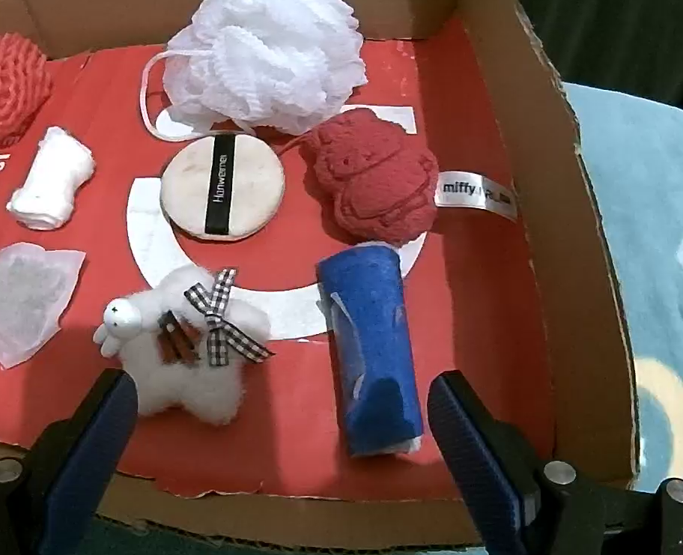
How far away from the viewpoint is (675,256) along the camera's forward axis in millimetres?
197

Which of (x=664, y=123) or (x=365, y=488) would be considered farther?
(x=664, y=123)

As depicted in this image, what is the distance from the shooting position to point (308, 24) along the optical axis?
17.3cm

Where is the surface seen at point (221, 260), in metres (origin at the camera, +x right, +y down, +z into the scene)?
(-0.049, -0.007, 0.183)

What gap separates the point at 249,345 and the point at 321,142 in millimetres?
93

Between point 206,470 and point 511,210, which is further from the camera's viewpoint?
point 511,210

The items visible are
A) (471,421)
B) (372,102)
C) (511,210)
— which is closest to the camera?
(471,421)

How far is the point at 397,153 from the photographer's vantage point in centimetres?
17.1

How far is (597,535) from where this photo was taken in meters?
0.06

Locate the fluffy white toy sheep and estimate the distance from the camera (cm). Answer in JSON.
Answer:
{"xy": [186, 354], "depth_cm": 15.2}

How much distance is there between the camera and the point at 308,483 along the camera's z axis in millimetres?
143

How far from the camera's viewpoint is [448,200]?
0.555ft

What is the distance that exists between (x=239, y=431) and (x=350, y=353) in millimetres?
47

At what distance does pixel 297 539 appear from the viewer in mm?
104

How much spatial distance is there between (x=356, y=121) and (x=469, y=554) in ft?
0.57

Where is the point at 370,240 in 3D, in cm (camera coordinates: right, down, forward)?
(1.2, -1.5, 18.9)

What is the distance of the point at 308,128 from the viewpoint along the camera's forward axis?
0.671ft

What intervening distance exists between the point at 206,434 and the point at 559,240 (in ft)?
0.43
